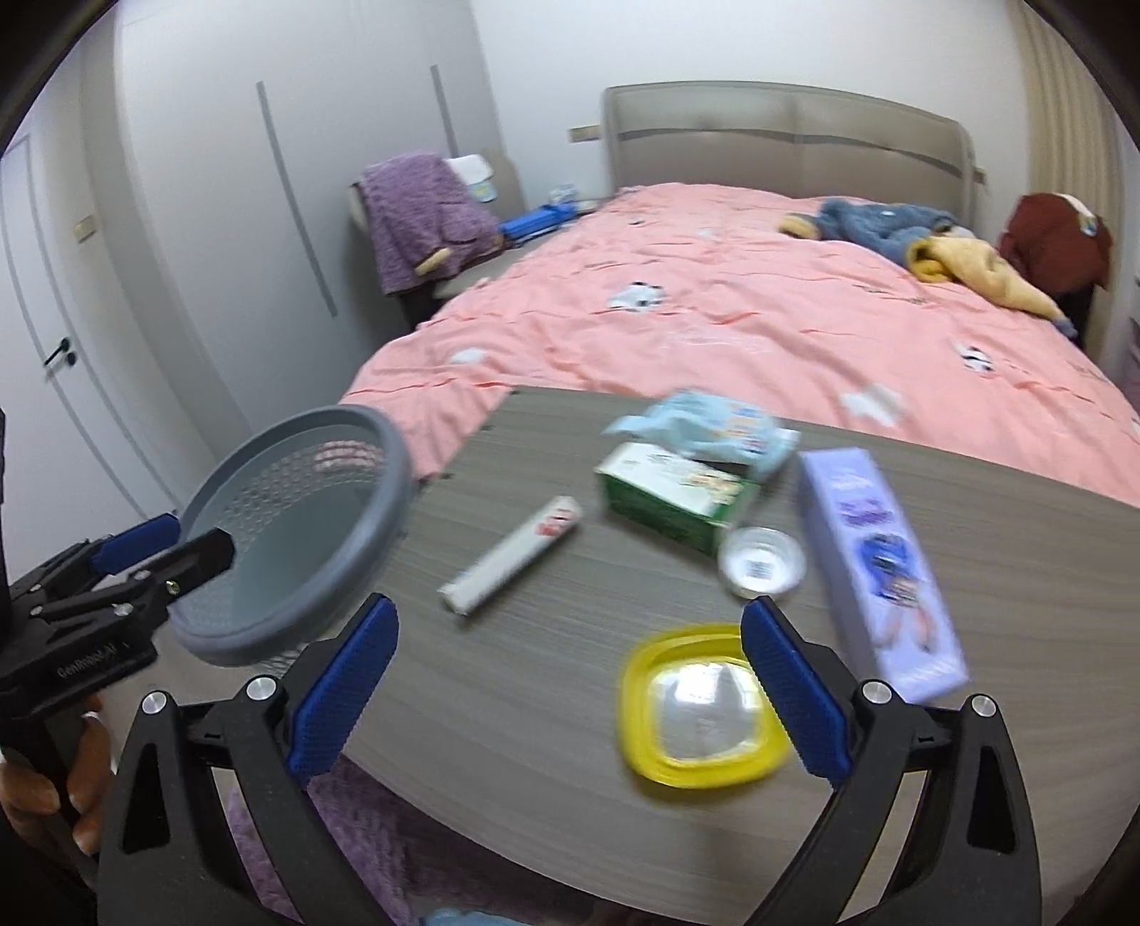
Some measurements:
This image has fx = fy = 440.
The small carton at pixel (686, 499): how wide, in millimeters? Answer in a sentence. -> To fit around the small carton at pixel (686, 499), the fingers should spread 43 mm.
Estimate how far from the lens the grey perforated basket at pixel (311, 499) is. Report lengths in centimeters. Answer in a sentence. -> The grey perforated basket at pixel (311, 499) is at a depth of 42.4 cm.
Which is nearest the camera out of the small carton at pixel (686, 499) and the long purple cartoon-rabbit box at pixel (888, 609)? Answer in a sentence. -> Measured from the camera, the closer of the small carton at pixel (686, 499) and the long purple cartoon-rabbit box at pixel (888, 609) is the long purple cartoon-rabbit box.
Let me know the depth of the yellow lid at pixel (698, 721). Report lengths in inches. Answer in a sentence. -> Along the camera's viewing axis, the yellow lid at pixel (698, 721) is 6.5 in out.
